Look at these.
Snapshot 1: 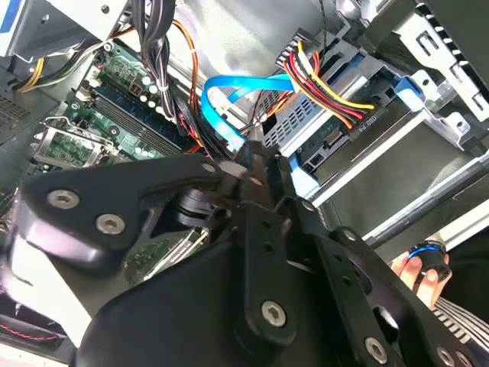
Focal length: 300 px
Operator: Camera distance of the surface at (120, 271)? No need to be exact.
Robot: About 70 millimeters
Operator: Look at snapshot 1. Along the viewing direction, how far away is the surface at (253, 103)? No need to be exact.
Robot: About 319 millimeters
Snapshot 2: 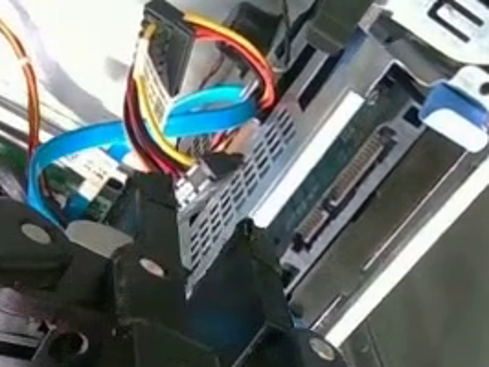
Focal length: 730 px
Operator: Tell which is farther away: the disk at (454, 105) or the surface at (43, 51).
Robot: The surface at (43, 51)
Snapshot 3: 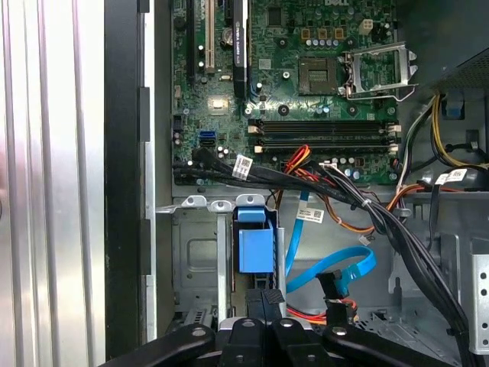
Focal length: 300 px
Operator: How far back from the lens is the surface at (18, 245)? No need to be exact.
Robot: About 341 millimeters
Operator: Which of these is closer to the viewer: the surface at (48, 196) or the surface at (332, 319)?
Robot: The surface at (332, 319)
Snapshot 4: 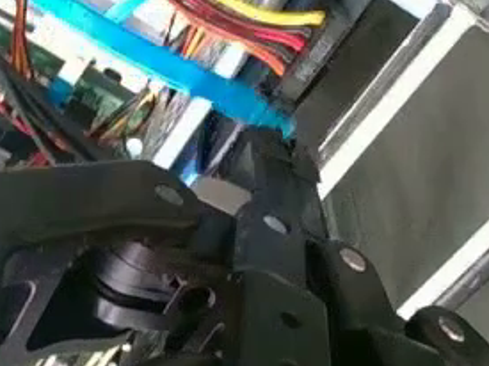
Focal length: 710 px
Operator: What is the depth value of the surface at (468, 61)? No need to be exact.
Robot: About 286 millimeters
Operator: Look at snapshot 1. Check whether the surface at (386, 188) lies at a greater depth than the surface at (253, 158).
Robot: Yes
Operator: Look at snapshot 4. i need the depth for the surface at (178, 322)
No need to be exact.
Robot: About 108 millimeters
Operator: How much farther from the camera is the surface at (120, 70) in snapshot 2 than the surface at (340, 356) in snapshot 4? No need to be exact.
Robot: 229 millimeters
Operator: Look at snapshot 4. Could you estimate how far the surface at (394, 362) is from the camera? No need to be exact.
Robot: About 93 millimeters
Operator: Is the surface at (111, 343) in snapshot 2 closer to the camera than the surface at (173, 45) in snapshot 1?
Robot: Yes
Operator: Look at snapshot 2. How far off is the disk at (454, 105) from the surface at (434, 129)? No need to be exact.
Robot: About 12 millimeters
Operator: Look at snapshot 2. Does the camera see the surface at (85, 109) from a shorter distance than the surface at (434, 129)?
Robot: No
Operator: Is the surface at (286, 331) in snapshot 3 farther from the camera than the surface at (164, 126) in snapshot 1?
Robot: No
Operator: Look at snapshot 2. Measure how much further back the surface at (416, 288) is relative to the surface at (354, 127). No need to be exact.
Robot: About 101 millimeters
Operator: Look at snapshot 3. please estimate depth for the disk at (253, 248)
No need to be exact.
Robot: About 185 millimeters
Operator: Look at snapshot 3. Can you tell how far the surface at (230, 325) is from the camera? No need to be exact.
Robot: About 118 millimeters
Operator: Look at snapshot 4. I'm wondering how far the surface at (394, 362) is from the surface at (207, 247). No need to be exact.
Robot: About 38 millimeters
